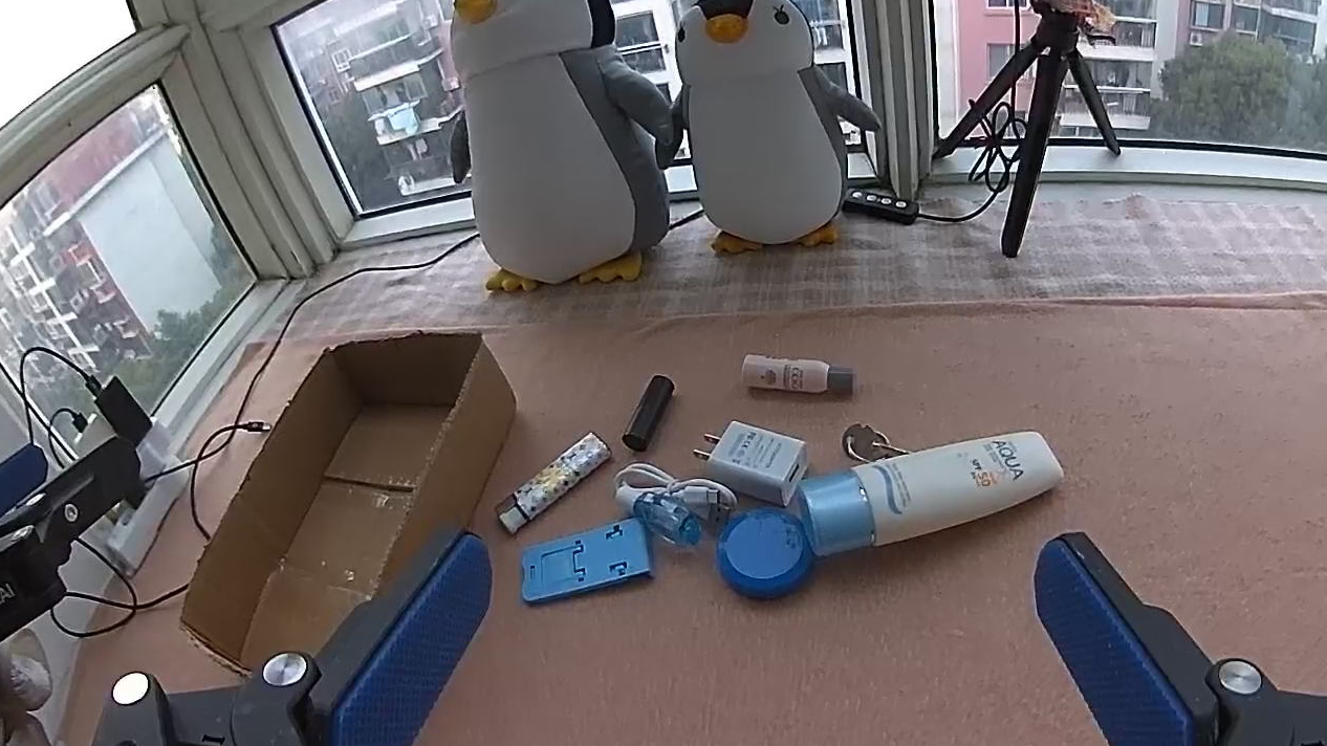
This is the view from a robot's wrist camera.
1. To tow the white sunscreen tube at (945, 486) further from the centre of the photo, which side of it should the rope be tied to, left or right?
right
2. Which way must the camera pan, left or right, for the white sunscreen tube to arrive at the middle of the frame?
right
